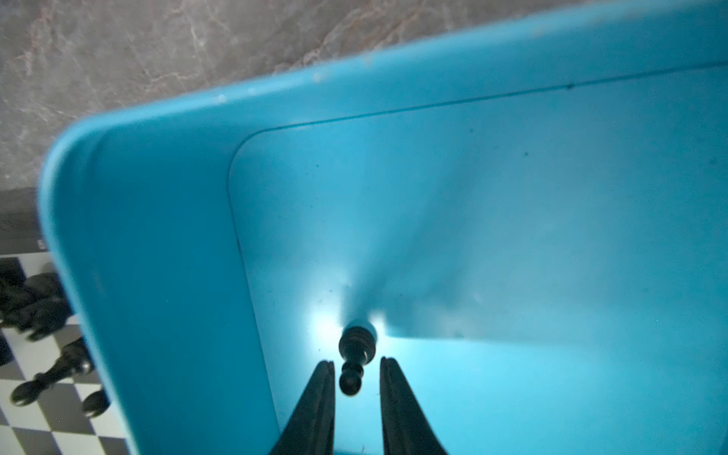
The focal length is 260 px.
Q1. From where this photo was taken, how far away is the blue tray located at x=165, y=236? Roughly is fine.
A1. 7 cm.

Q2. distance from camera to the surface at x=292, y=351? Roughly is fine.
A2. 12 cm.

Q3. Given the surface at x=485, y=326 and the surface at x=549, y=104, return the one farther from the camera.
A3. The surface at x=485, y=326.

Q4. Could you estimate how far the surface at x=391, y=20 is from the camera? Roughly is fine.
A4. 8 cm.

Q5. How far off is the surface at x=371, y=19 from whoever took this picture? Roughly is fine.
A5. 8 cm.

Q6. What is the depth value of the surface at x=138, y=59? Roughly is fine.
A6. 10 cm.

